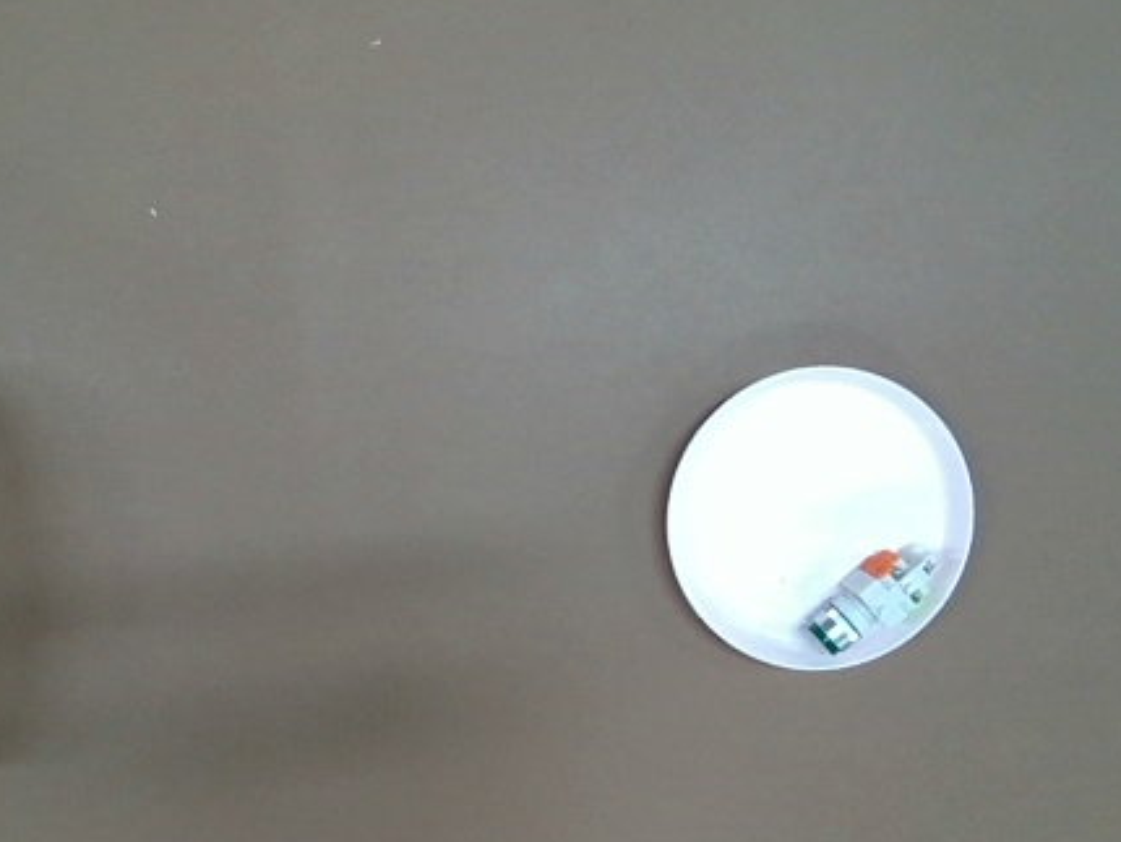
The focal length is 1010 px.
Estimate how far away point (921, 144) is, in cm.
59.7
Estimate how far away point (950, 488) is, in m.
0.61
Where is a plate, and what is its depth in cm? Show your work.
Position in the image: (825, 467)
Edge pixels: (668, 518), (973, 518)
Span in pixels = 973 − 668 = 305 px
Physical span ≈ 18.5 cm
Depth = focal length × physical span / span in pixels = 1010 × 18.5 / 305 = 61.3 cm
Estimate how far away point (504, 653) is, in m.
0.64
